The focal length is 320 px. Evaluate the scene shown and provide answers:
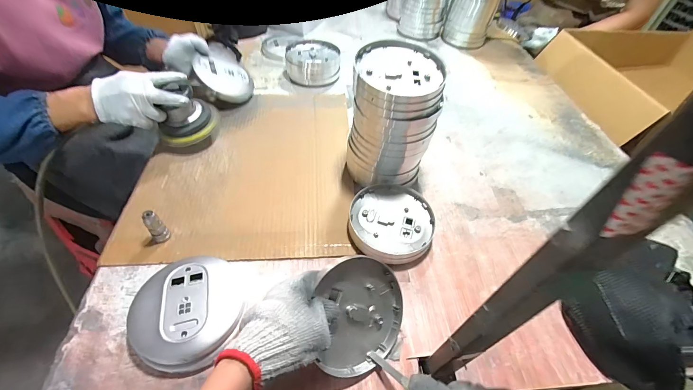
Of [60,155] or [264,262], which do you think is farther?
[60,155]

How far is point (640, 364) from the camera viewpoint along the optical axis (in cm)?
37.7

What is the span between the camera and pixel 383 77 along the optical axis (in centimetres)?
46.8

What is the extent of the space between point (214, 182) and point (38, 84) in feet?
1.08

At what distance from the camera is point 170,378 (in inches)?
14.34

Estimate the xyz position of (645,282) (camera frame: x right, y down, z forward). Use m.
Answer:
(0.382, 0.112, 0.404)

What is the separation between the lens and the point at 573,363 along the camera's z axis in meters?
0.41

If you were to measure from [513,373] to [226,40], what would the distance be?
976 mm

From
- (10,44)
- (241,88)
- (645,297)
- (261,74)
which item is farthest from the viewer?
(261,74)

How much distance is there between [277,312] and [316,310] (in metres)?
0.04

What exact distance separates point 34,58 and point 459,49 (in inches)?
38.87

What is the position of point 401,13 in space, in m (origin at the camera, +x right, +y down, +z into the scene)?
(0.170, -0.561, 0.976)

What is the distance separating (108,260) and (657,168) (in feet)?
1.87

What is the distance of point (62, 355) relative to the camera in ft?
1.22

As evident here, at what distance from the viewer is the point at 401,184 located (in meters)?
0.55

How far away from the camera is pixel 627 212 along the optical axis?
0.467 feet

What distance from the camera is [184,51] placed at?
67.2 cm

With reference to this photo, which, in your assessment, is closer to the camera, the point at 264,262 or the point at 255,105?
the point at 264,262

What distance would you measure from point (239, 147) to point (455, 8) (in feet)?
2.48

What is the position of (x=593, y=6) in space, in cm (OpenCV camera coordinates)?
(79.8, -60.8, 102.4)

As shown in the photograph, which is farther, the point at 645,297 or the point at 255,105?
the point at 255,105

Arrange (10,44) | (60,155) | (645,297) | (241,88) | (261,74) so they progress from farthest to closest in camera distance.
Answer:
(261,74), (241,88), (60,155), (10,44), (645,297)

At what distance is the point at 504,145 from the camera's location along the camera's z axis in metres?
0.68
